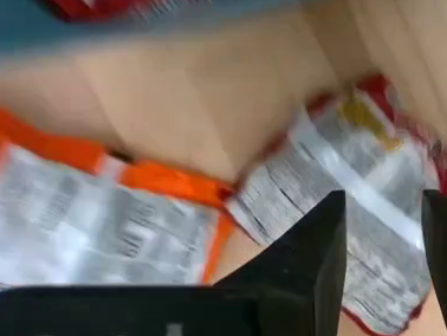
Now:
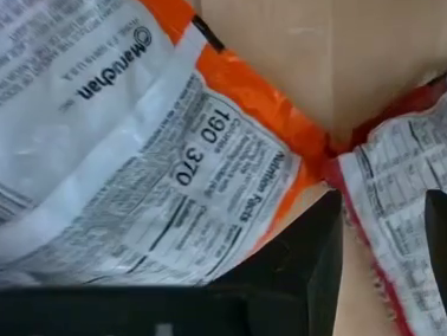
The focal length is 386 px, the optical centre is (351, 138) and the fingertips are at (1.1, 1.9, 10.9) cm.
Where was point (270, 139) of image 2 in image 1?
[187, 206]
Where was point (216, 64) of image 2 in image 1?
[132, 174]
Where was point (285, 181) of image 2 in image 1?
[208, 231]
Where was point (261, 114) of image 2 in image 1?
[176, 192]
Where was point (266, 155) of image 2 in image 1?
[188, 219]
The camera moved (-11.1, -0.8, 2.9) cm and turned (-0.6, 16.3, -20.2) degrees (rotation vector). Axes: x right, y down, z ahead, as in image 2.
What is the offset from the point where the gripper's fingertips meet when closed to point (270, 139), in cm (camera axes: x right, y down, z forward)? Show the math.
Match in image 1: (187, 206)
Lens distortion: small
Without the rotation = (187, 206) rotated by (0.6, -16.3, 20.2) degrees = (21, 120)
Shift in x = 21 - 270 = -249 px
Pixels from centre = 21 - 351 = -330 px
Depth = (focal length * move right - pixels from centre * move ahead) / shift = (386 * (-11.1) - (-330) * 2.9) / (-249) = (-4284.6 - (-957)) / (-249) = -3327.6 / (-249) = 13.4 cm
Right of the camera = (x - centre x) * depth / focal length = (270 - 351) * 13.4 / 386 = -2.8 cm
Down from the camera = (y - centre y) * depth / focal length = (139 - 138) * 13.4 / 386 = 0.0 cm
Offset = (right, down, depth) - fingertips = (-2.8, 0.0, 13.4) - (1.1, 1.9, 10.9) = (-3.9, -1.9, 2.5) cm
Is that point where the fingertips would close? no
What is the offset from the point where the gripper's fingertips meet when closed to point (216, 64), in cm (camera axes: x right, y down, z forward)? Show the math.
Match in image 1: (132, 174)
Lens distortion: small
Without the rotation = (132, 174) rotated by (0.6, -16.3, 20.2) degrees = (-42, 59)
Shift in x = -42 - 216 = -258 px
Pixels from centre = -42 - 351 = -393 px
Depth = (focal length * move right - pixels from centre * move ahead) / shift = (386 * (-11.1) - (-393) * 2.9) / (-258) = (-4284.6 - (-1139.7)) / (-258) = -3144.9 / (-258) = 12.2 cm
Right of the camera = (x - centre x) * depth / focal length = (216 - 351) * 12.2 / 386 = -4.3 cm
Down from the camera = (y - centre y) * depth / focal length = (64 - 138) * 12.2 / 386 = -2.3 cm
Offset = (right, down, depth) - fingertips = (-4.3, -2.3, 12.2) - (1.1, 1.9, 10.9) = (-5.4, -4.2, 1.3) cm
Is that point where the fingertips would close? no
